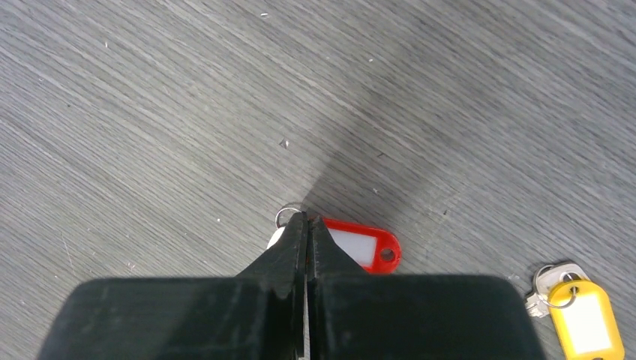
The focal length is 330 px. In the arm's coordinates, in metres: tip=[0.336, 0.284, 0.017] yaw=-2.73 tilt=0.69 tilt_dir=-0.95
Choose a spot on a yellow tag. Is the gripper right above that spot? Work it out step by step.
Yellow tag: at (586, 325)
Where the gripper would land: (309, 220)
Error right in the picture ≈ 0.121 m
Error up in the picture ≈ -0.040 m
Picture right, in the arm's axes = (cos(yaw), sin(yaw)) = (cos(-2.73), sin(-2.73)) = (-0.916, -0.400)
Picture up, in the arm's axes = (-sin(yaw), cos(yaw)) = (0.400, -0.916)
Move = error right × picture right + error up × picture up = 0.121 × (-0.916, -0.400) + (-0.040) × (0.400, -0.916) = (-0.127, -0.012) m
Goal = tip + move = (0.336, 0.284) + (-0.127, -0.012) = (0.209, 0.272) m
Distance to move = √((-0.127)² + (-0.012)²) = 0.128 m
Lined up (within 0.02 m)? 0.128 ≥ 0.02, so no
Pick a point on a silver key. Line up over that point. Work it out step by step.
Silver key: at (566, 271)
Where the gripper would land: (309, 220)
Error right in the picture ≈ 0.111 m
Error up in the picture ≈ -0.017 m
Picture right, in the arm's axes = (cos(yaw), sin(yaw)) = (cos(-2.73), sin(-2.73)) = (-0.916, -0.400)
Picture up, in the arm's axes = (-sin(yaw), cos(yaw)) = (0.400, -0.916)
Move = error right × picture right + error up × picture up = 0.111 × (-0.916, -0.400) + (-0.017) × (0.400, -0.916) = (-0.108, -0.029) m
Goal = tip + move = (0.336, 0.284) + (-0.108, -0.029) = (0.228, 0.255) m
Distance to move = √((-0.108)² + (-0.029)²) = 0.112 m
Lined up before moving (within 0.02 m)? 0.112 ≥ 0.02, so no
